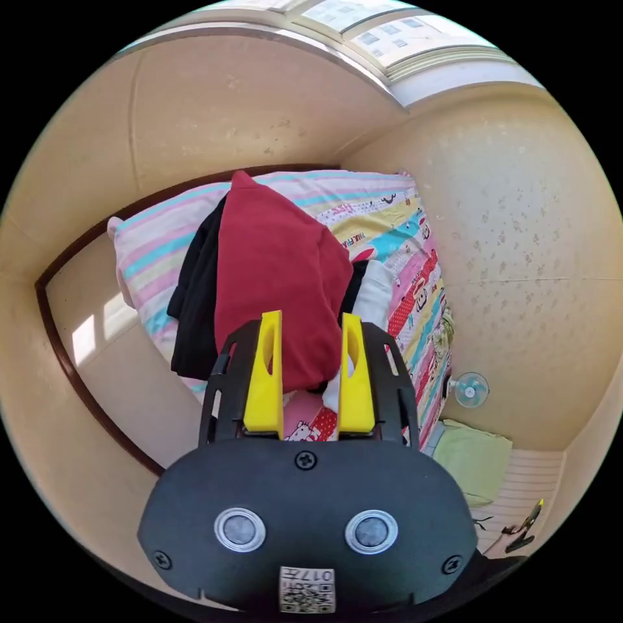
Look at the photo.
Input: Distance from the point at <389, 278> to the bed at <416, 259>, in meters? Answer in a sentence.
Output: The Euclidean distance from the bed at <416, 259> to the point at <389, 278> measures 0.674 meters.
Input: How far into the scene is the bed at <416, 259>, counting from the camera, in meters? Answer in a sentence.
Output: The range from the camera to the bed at <416, 259> is 0.892 meters.
Input: Which is farther out, the point at <440, 280> or the point at <454, 368>? Answer in a sentence.
Output: Of the point at <440, 280> and the point at <454, 368>, the camera is farther from the point at <454, 368>.
